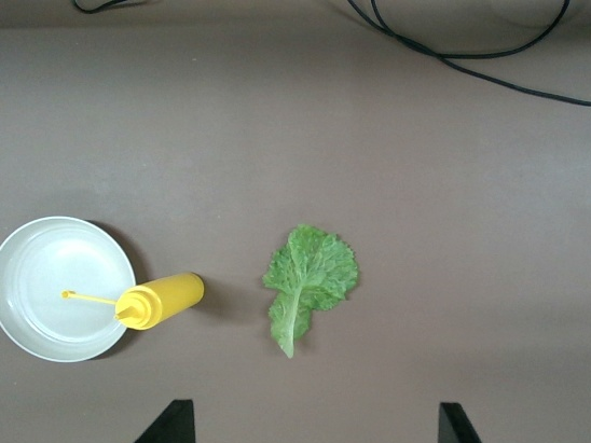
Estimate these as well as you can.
### Coming at the lettuce leaf located at (313, 272) from the same side as the yellow squeeze bottle located at (147, 304): is that the right or left in the camera image? Answer in JSON.
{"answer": "left"}

### If the yellow squeeze bottle located at (147, 304) swapped spots with whatever lies at the centre of the frame, would the centre item head left or right? Answer in JSON.
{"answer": "left"}

